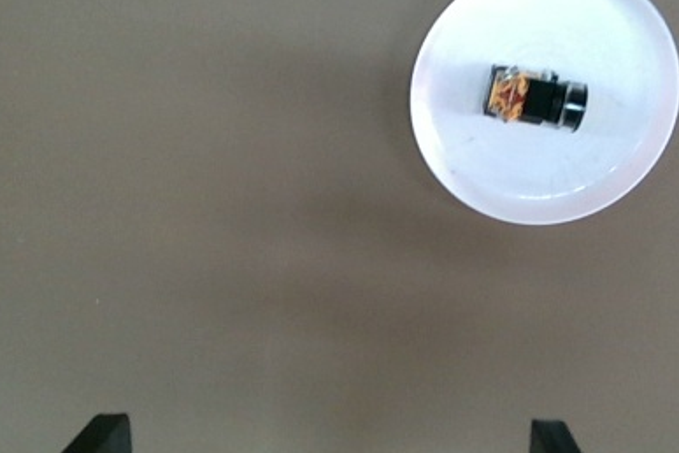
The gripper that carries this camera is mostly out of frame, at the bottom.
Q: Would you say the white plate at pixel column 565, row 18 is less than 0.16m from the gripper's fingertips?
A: Nope.
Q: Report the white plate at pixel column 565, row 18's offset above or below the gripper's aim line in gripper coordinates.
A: Up by 0.141m.
